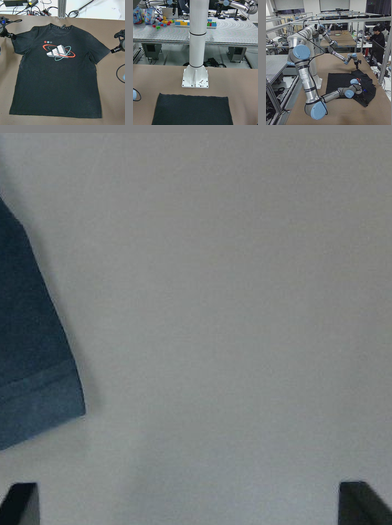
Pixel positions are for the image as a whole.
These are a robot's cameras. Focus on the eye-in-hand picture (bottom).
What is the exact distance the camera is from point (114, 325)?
27.3cm

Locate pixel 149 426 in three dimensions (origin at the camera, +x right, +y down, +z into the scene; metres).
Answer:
(-0.024, 0.050, 0.265)

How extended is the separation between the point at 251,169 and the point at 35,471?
0.763 feet

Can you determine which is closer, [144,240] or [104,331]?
[104,331]

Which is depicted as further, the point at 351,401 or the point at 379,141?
the point at 379,141

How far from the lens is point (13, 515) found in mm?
118

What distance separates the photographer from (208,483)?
26.8 centimetres

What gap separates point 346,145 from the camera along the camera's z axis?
384mm

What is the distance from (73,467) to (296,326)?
0.156 meters

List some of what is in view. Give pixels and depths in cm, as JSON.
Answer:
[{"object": "sleeve hem", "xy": [4, 421], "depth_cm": 23.6}]

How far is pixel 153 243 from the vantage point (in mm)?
298

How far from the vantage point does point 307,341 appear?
318 mm

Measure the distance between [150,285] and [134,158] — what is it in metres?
0.085

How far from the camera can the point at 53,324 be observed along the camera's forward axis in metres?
0.258

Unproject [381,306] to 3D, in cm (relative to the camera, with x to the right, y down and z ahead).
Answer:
(12.1, -1.6, 34.9)

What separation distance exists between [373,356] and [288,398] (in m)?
0.070

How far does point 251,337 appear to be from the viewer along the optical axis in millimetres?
303

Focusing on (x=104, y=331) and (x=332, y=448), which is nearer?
(x=104, y=331)
